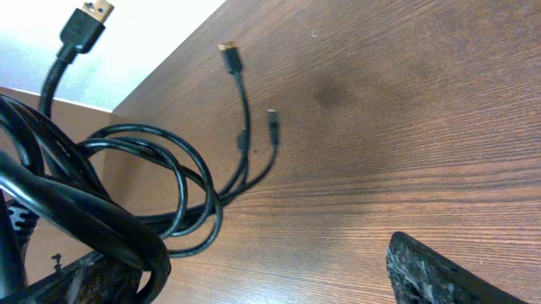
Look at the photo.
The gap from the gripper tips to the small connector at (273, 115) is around 11.3 inches.
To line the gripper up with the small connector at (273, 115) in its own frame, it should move 0.2 inches to the right and 1.5 inches down.
